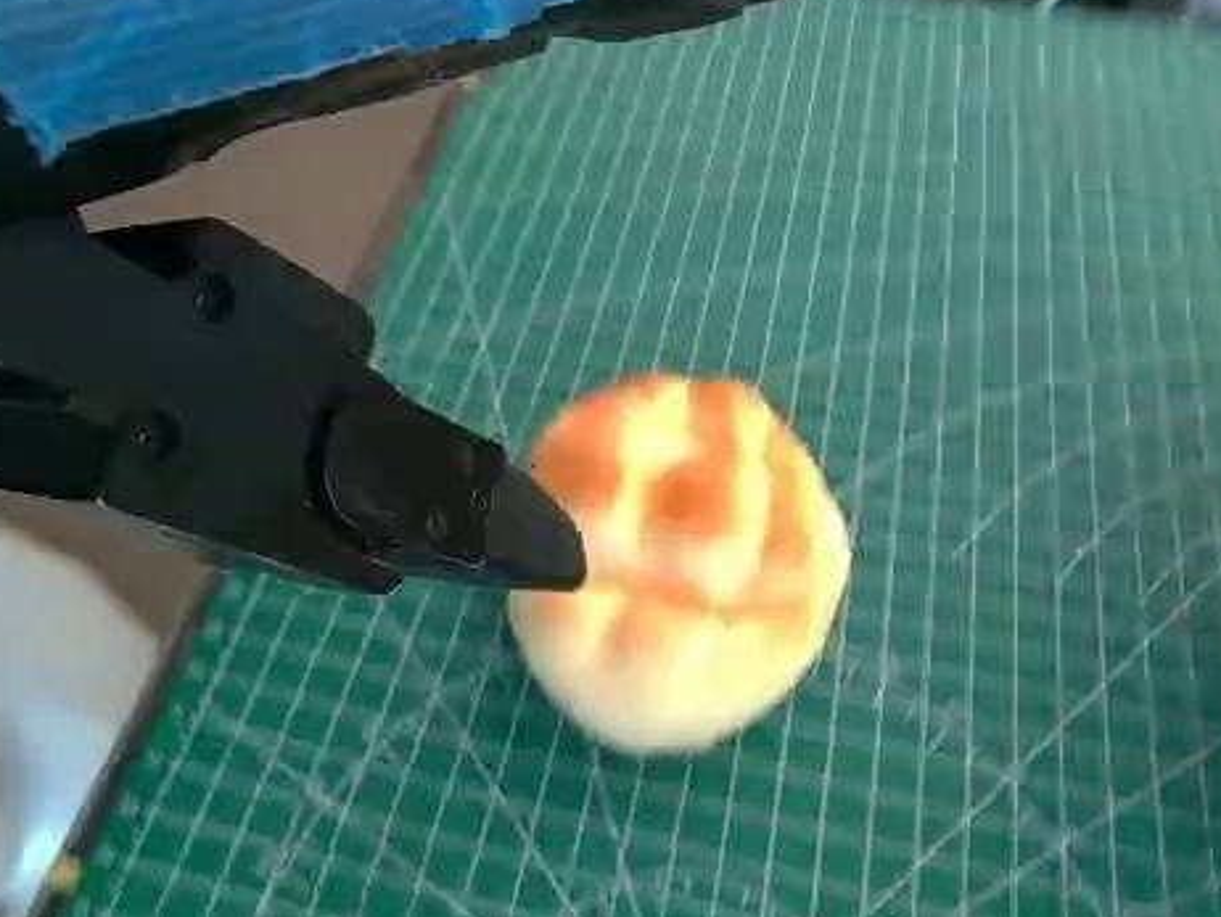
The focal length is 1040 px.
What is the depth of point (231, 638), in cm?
23.2
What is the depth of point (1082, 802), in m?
0.210
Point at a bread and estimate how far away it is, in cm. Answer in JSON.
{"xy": [712, 524], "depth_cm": 20.1}
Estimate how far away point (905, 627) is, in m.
0.233
